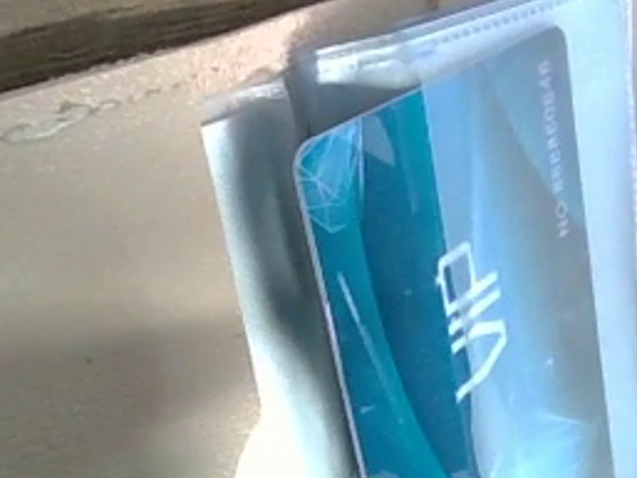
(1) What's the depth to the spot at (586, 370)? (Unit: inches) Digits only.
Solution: 6.0
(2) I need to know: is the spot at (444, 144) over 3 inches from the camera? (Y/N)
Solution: Y
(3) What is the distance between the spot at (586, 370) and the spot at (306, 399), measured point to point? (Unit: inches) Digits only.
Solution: 2.2
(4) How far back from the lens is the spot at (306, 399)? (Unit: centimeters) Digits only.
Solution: 11.9
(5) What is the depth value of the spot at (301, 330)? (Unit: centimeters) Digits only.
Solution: 11.6
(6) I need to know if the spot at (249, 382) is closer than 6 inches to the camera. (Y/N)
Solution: Y
